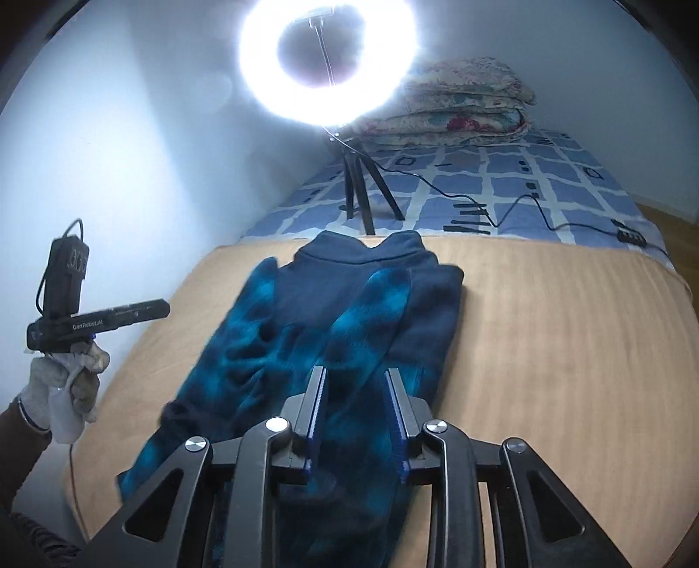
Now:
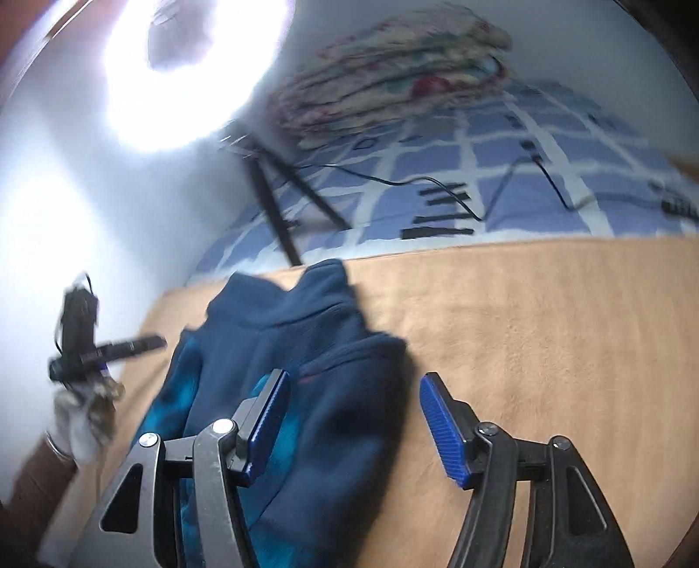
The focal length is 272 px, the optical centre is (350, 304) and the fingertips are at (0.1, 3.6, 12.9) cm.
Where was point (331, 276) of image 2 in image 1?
[412, 239]
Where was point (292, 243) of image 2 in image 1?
[371, 219]
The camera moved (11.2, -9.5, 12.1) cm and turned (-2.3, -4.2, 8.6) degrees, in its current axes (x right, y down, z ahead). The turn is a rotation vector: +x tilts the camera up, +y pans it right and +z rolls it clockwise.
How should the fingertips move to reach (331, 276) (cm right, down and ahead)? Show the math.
In image 1: (412, 239)
Lens distortion: small
Without the rotation = (412, 239) rotated by (2.3, 4.2, -8.6) degrees = (422, 216)
Disparity in x = 422 - 331 = 91 px
Pixels from centre = 422 - 350 = 72 px
Depth = (focal length * move right - pixels from centre * move ahead) / disparity = (272 * 11.2 - 72 * 12.1) / 91 = (3046.4 - 871.2) / 91 = 2175.2 / 91 = 23.9 cm
Right of the camera = (x - centre x) * depth / focal length = (331 - 350) * 23.9 / 272 = -1.7 cm
Down from the camera = (y - centre y) * depth / focal length = (276 - 304) * 23.9 / 272 = -2.5 cm
Offset = (right, down, depth) - fingertips = (-1.7, -2.5, 23.9) - (0.1, 3.6, 12.9) = (-1.8, -6.1, 11.0) cm
Would the fingertips close on that exact spot? no
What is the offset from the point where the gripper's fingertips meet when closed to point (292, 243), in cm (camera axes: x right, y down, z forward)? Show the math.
In image 1: (371, 219)
Lens distortion: small
Without the rotation = (371, 219) rotated by (2.3, 4.2, -8.6) degrees = (377, 203)
Disparity in x = 377 - 292 = 85 px
Pixels from centre = 377 - 350 = 27 px
Depth = (focal length * move right - pixels from centre * move ahead) / disparity = (272 * 11.2 - 27 * 12.1) / 85 = (3046.4 - 326.7) / 85 = 2719.7 / 85 = 32.0 cm
Right of the camera ≈ -7.2 cm
Down from the camera ≈ -7.5 cm
Offset = (right, down, depth) - fingertips = (-7.2, -7.5, 32.0) - (0.1, 3.6, 12.9) = (-7.3, -11.1, 19.1) cm
Would the fingertips close on that exact spot? no
